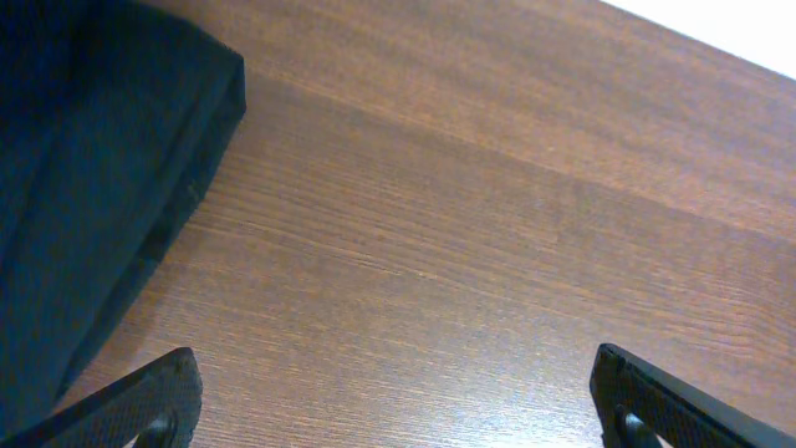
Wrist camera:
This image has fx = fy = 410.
Q: in the gripper frame, how should the end effector translate to align with the dark fabric at (115, 143) in cm? Reply in plain English.
=> About 13.4 centimeters left and 2.3 centimeters up.
How far is the dark fabric at (115, 143) beyond where the jaws currently end, along the gripper axis in cm? Reply in plain English.
=> 11.7 centimeters more.
